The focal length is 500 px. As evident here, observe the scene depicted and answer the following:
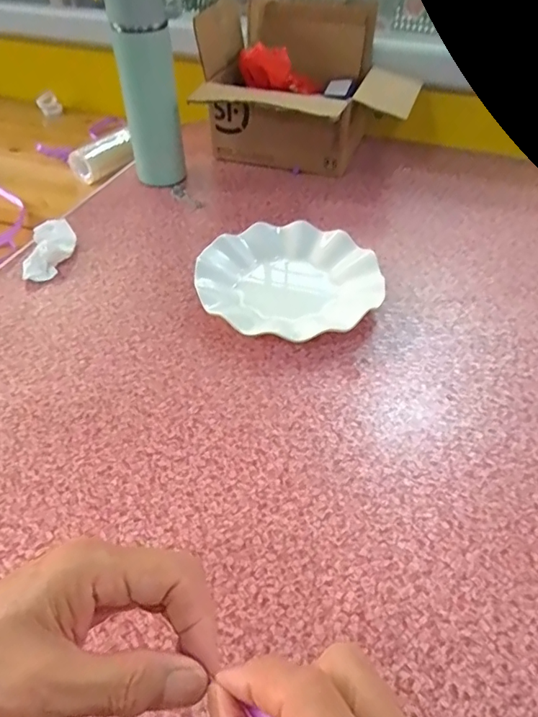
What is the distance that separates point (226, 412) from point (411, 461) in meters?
0.150

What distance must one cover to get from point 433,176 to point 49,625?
0.685m

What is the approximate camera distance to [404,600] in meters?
0.310

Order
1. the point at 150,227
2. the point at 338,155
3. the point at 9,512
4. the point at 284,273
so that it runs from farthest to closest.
1. the point at 338,155
2. the point at 150,227
3. the point at 284,273
4. the point at 9,512

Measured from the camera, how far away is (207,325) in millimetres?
480

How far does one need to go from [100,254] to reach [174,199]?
13.9cm

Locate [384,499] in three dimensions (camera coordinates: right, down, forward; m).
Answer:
(0.082, 0.100, 0.357)

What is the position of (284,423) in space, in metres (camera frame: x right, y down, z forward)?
(0.013, 0.052, 0.402)

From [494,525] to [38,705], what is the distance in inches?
11.33

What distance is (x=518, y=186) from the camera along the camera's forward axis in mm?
664

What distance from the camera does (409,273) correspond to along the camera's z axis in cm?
53.8

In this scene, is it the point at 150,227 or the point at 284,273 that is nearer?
the point at 284,273

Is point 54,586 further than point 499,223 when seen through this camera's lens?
No

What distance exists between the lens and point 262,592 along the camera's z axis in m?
0.312

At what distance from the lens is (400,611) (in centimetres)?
30.5

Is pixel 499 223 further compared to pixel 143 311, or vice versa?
pixel 499 223

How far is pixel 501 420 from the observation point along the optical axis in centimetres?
40.7

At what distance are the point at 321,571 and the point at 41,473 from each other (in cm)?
21.3

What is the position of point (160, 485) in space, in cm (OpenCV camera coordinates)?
(-7.9, 9.2, 36.3)

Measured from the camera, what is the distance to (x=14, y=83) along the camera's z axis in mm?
937

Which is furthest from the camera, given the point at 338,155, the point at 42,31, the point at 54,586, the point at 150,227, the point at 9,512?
the point at 42,31

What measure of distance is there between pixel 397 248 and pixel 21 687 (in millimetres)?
518

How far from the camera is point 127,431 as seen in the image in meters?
0.395
